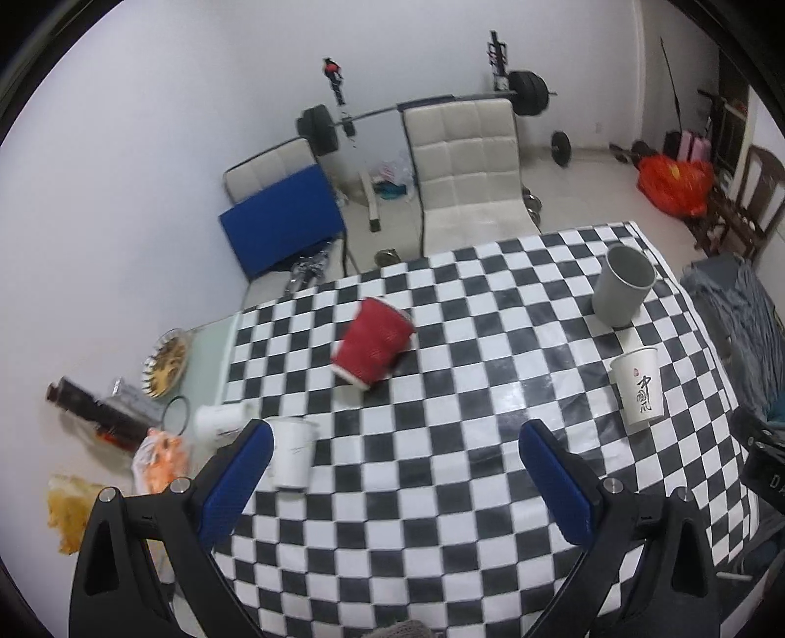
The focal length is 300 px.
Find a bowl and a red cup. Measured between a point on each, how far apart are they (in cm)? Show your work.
Bowl: pixel (167, 356), depth ≈ 58.8 cm
Red cup: pixel (374, 345), depth ≈ 41.5 cm
Offset in the image plane ≈ 52.9 cm
Depth offset = 58.8 - 41.5 = 17.3 cm
Distance = √(offset in the image plane² + depth offset²) = √(52.9² + 17.3²) = 55.7 cm
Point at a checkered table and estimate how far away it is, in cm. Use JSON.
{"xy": [442, 491], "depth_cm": 34.3}
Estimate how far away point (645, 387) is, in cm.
28.1
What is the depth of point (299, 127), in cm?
135.2
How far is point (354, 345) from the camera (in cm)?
41.3
